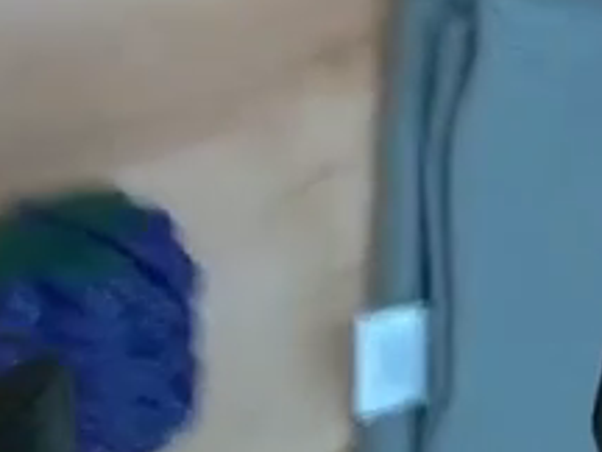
farther from viewpoint the spot at 595,224 vs the spot at 369,344 ... The spot at 595,224
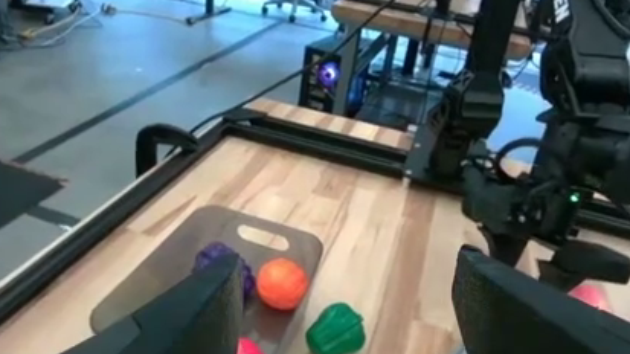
farther from viewpoint the spot at 128,63 vs the spot at 273,130 ... The spot at 128,63
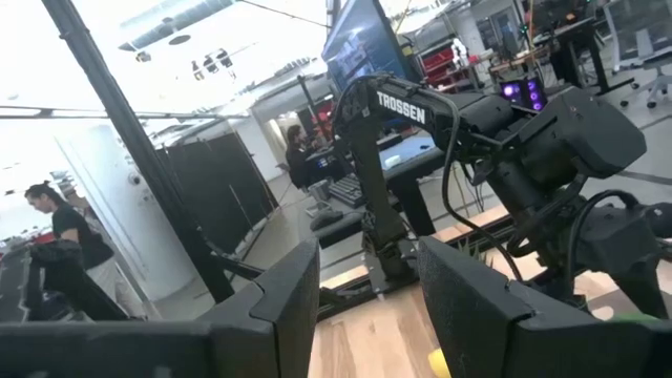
farther from viewpoint the spot at 99,185 vs the spot at 499,172 ... The spot at 99,185
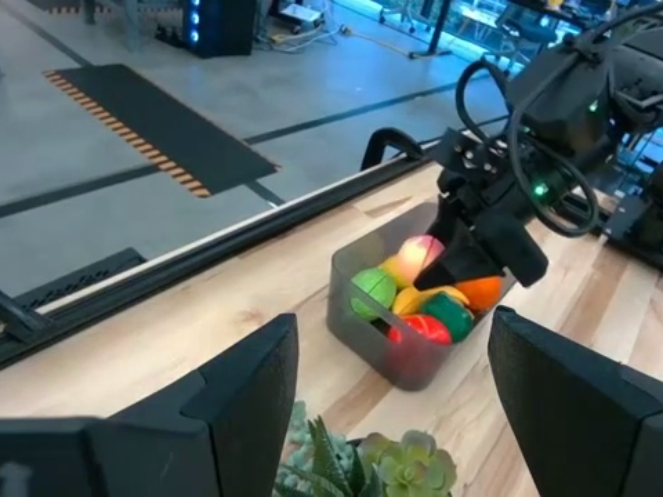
farther from viewpoint the spot at 328,275 vs the spot at 83,191 ... The spot at 83,191
